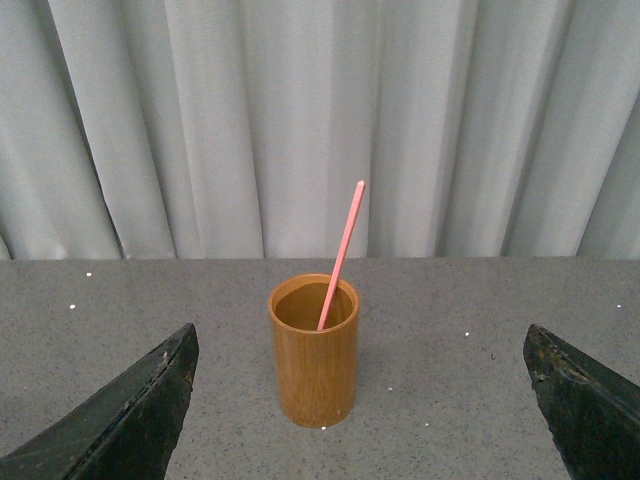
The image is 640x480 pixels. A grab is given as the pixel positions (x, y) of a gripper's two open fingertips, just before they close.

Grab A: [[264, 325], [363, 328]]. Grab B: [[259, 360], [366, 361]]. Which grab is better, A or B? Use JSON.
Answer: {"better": "A", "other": "slips"}

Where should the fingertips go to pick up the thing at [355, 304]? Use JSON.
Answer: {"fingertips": [[265, 310], [362, 310]]}

